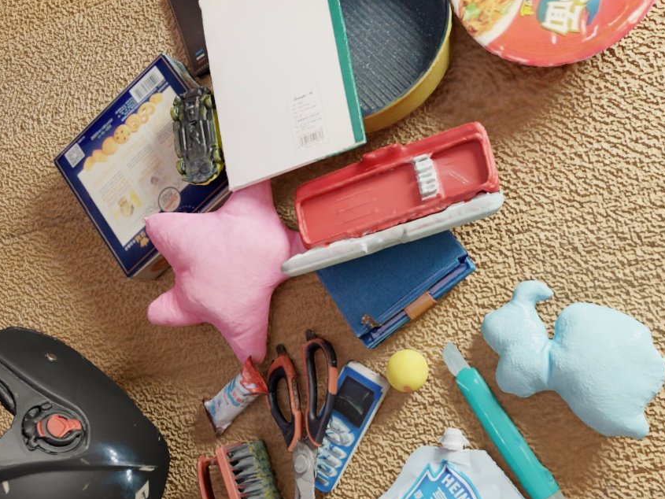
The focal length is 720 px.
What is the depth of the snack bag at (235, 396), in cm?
73.5
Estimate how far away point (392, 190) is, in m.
0.623
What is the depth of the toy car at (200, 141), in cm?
73.2
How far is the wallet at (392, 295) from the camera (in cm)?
70.1
